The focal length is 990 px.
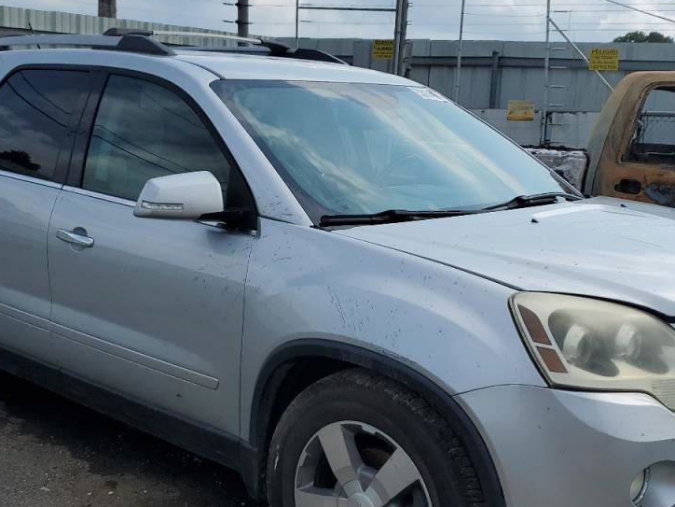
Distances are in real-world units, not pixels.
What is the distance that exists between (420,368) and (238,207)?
1.03 m

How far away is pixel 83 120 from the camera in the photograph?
4239 millimetres

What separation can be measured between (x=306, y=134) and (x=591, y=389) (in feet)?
5.35

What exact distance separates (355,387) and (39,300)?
6.17ft

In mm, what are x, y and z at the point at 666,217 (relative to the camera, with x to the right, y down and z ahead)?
(1271, -140, 3815)

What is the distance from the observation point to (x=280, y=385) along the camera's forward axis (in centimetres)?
329

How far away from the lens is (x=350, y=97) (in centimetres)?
414

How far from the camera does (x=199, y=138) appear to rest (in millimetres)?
3737

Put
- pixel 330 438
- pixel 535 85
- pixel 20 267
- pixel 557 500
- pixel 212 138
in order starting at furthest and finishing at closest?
pixel 535 85 → pixel 20 267 → pixel 212 138 → pixel 330 438 → pixel 557 500

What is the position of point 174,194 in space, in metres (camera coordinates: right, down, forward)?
(-0.54, -0.19, 3.29)

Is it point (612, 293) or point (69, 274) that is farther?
point (69, 274)

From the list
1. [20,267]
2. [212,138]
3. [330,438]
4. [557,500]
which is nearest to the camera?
[557,500]

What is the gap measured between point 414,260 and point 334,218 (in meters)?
0.47

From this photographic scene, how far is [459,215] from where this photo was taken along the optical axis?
11.7 feet

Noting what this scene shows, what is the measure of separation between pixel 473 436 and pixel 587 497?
1.12 feet

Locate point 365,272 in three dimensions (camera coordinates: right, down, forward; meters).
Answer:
(0.09, 0.06, 3.04)

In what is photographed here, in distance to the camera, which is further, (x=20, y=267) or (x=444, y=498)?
(x=20, y=267)

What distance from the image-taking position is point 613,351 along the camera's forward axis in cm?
266

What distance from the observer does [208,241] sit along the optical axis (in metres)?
3.52

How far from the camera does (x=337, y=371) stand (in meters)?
3.19

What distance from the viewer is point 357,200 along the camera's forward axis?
351cm

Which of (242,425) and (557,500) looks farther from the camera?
(242,425)

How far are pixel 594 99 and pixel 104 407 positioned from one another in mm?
17594
